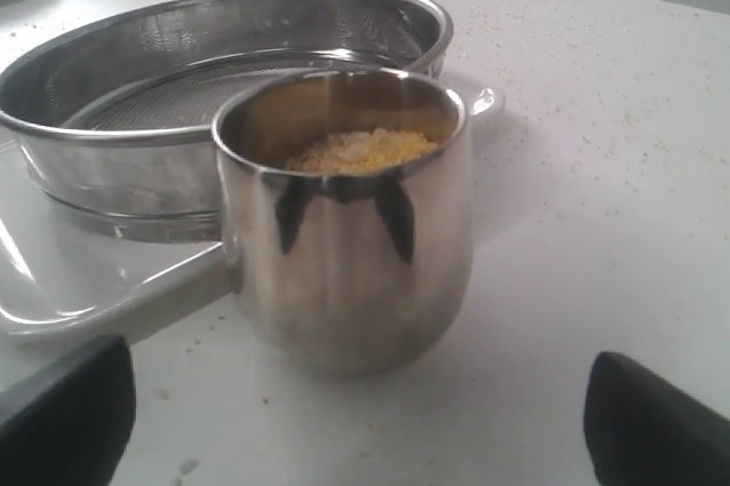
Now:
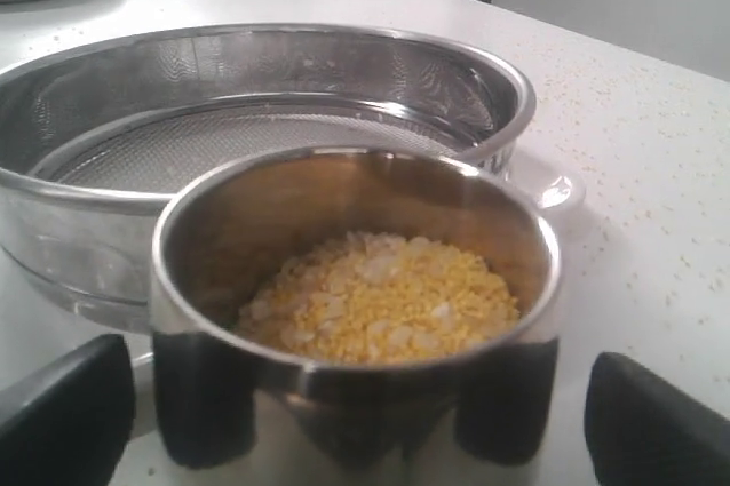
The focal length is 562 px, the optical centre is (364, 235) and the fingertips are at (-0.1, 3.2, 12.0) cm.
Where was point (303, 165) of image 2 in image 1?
[296, 87]
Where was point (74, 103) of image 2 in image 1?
[71, 82]
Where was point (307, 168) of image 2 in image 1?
[298, 89]
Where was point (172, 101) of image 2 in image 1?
[148, 72]
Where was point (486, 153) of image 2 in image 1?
[418, 68]
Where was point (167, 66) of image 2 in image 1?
[138, 43]
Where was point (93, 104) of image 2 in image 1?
[85, 82]
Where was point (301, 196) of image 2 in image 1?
[296, 110]
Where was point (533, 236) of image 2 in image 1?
[450, 106]
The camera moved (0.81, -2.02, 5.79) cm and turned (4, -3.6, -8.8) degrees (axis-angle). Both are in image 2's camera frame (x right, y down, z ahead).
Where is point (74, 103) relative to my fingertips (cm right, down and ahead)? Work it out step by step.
Same point in image 1: (71, 82)
Lens distortion: small
Corrected for the turn = (71, 82) rotated by (-4, 3.6, 8.8) degrees = (142, 89)
Parallax in x = 142 - 74 = 68 px
Pixels from centre = 142 - 364 = -222 px
Depth = (focal length * move right - pixels from centre * move ahead) / parallax = (562 * 0.81 - (-222) * 5.79) / 68 = (455.22 - (-1285.38)) / 68 = 1740.6 / 68 = 25.6 cm
Right of the camera ~ -13.0 cm
Down from the camera ~ -5.9 cm
From the fingertips = (right, down, depth) - fingertips = (-13.0, -5.9, 25.6) - (-0.1, 3.2, 12.0) = (-12.9, -9.1, 13.6) cm
Between the fingers? no
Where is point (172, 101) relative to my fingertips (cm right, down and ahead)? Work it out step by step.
Same point in image 1: (148, 72)
Lens distortion: small
Corrected for the turn = (148, 72) rotated by (-4, 3.6, 8.8) degrees = (214, 89)
Parallax in x = 214 - 172 = 42 px
Pixels from centre = 214 - 364 = -150 px
Depth = (focal length * move right - pixels from centre * move ahead) / parallax = (562 * 0.81 - (-150) * 5.79) / 42 = (455.22 - (-868.5)) / 42 = 1323.72 / 42 = 31.5 cm
Right of the camera ~ -10.6 cm
Down from the camera ~ -7.4 cm
From the fingertips = (right, down, depth) - fingertips = (-10.6, -7.4, 31.5) - (-0.1, 3.2, 12.0) = (-10.5, -10.6, 19.5) cm
Between the fingers? no
